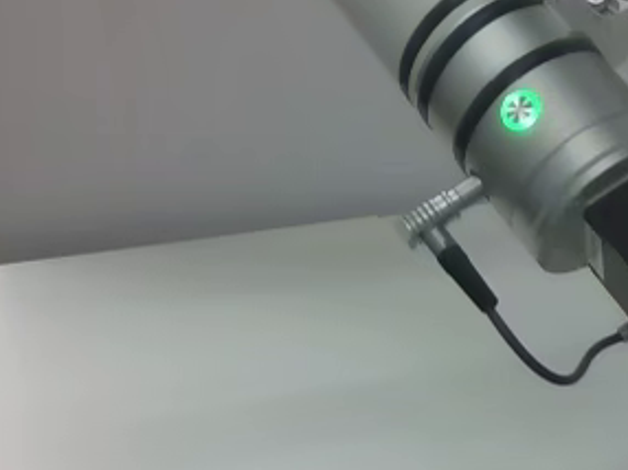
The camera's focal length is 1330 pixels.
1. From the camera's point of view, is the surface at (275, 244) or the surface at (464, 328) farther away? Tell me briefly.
The surface at (275, 244) is further away.
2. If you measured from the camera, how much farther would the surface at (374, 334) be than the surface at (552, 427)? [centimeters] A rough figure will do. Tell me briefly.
12 cm.
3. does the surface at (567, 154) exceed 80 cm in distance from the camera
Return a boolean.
False
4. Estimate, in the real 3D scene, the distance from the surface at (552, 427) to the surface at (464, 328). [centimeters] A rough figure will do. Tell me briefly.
Best guess: 13 cm.
